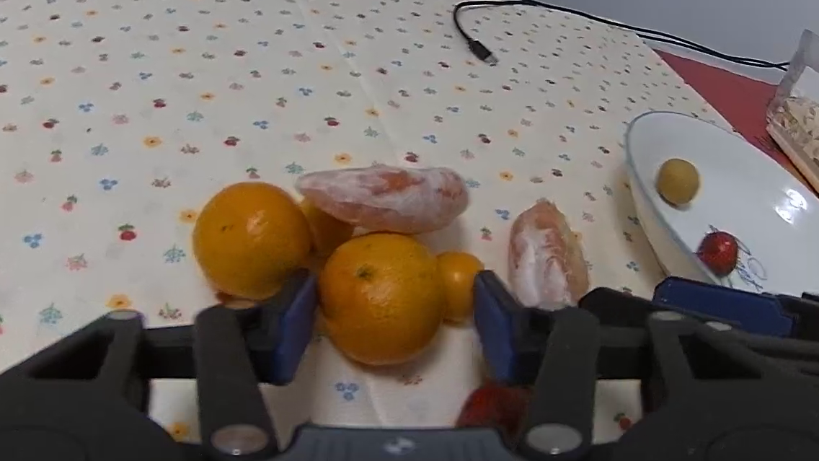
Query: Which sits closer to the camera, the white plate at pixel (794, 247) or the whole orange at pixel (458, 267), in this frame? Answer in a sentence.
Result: Of the white plate at pixel (794, 247) and the whole orange at pixel (458, 267), the camera is closer to the whole orange.
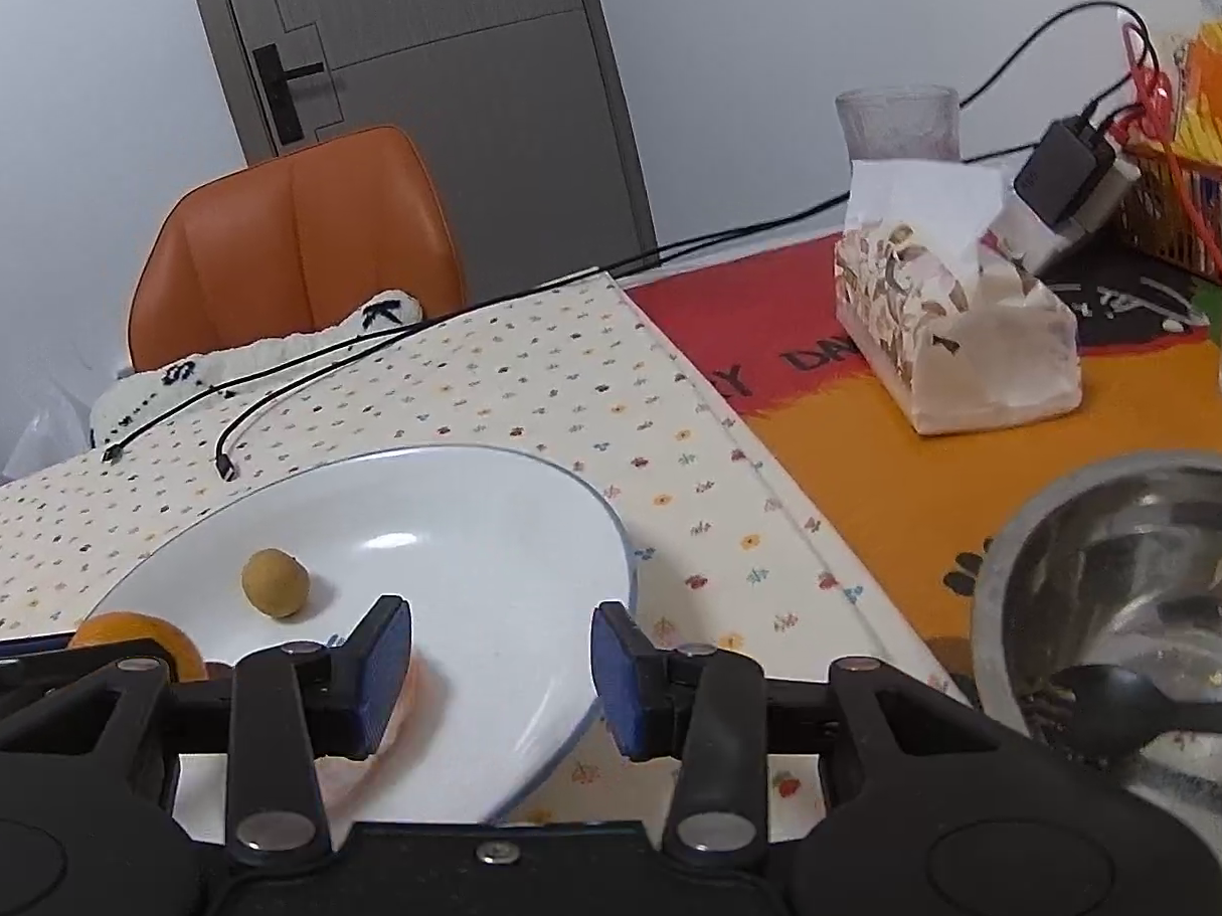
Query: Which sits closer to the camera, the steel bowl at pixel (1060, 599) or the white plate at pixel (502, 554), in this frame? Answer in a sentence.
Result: Of the steel bowl at pixel (1060, 599) and the white plate at pixel (502, 554), the camera is closer to the steel bowl.
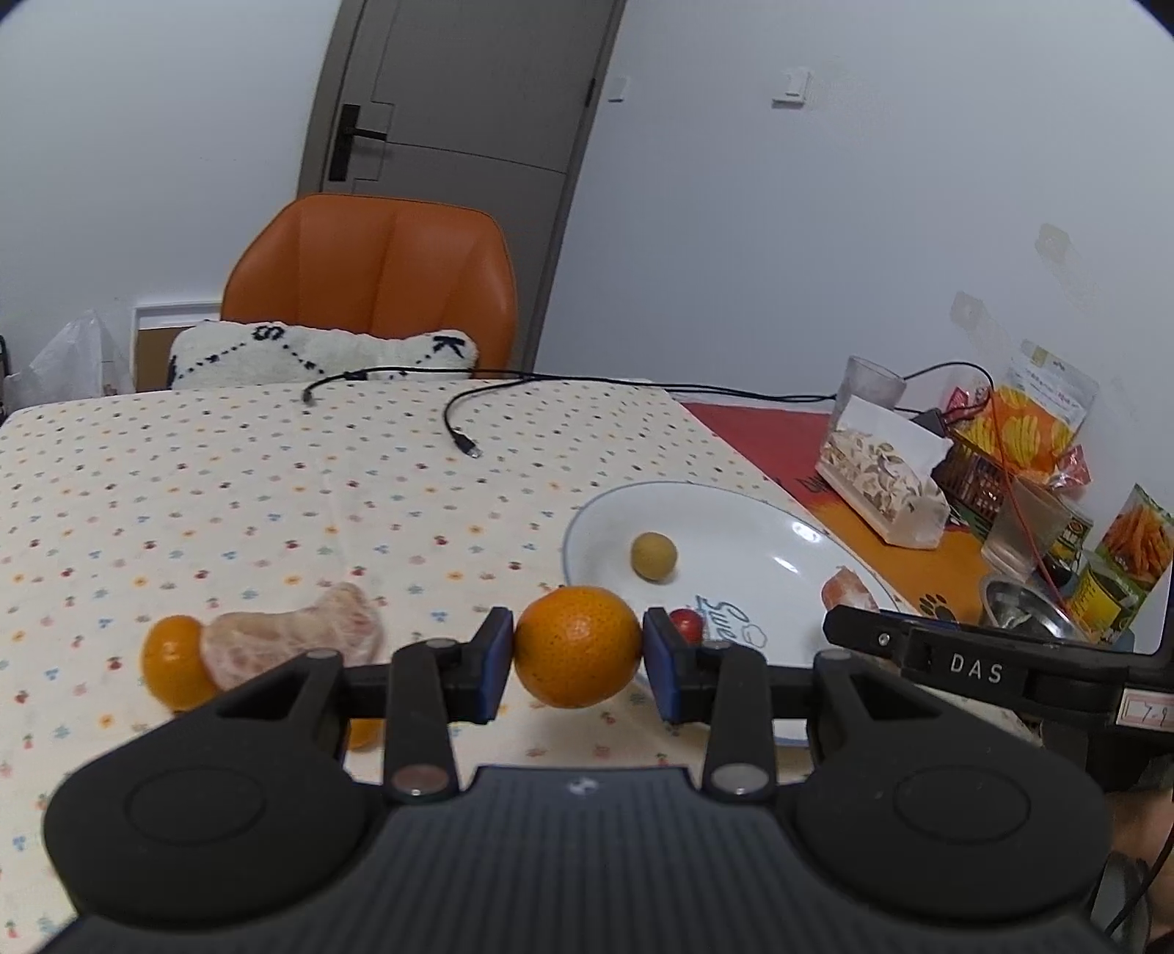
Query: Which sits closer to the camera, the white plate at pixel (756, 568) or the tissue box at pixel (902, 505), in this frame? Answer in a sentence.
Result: Of the white plate at pixel (756, 568) and the tissue box at pixel (902, 505), the camera is closer to the white plate.
